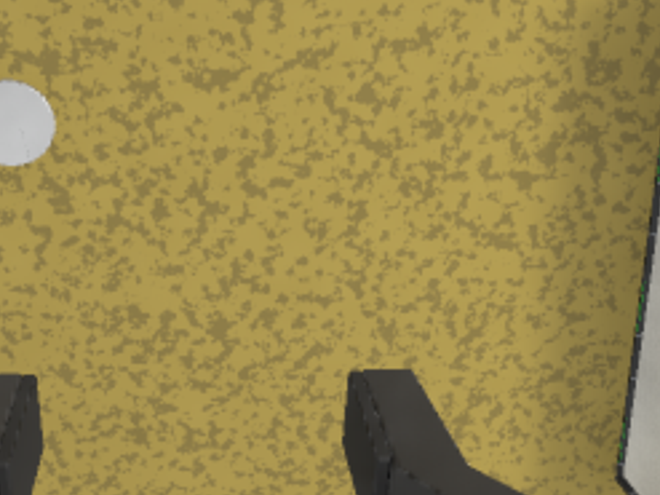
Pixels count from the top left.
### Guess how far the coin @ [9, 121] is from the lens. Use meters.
0.165 m

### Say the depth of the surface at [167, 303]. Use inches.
7.9 in

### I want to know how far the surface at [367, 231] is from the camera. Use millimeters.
205 mm

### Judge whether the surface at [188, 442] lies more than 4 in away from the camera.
yes

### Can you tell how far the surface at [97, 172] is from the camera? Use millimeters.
179 mm

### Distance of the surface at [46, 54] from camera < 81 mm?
no

